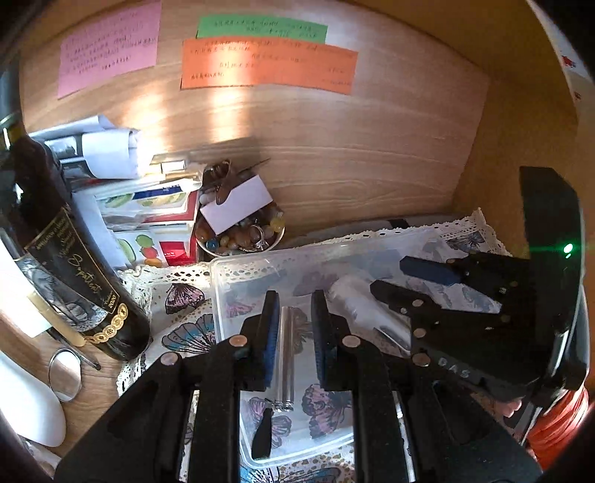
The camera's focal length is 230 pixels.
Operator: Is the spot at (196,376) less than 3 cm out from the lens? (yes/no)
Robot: no
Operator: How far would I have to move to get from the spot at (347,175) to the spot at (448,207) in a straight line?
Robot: 30.0 cm
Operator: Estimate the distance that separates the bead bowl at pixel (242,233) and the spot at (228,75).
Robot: 18.1 cm
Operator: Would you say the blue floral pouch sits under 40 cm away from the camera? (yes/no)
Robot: blue floral pouch not visible
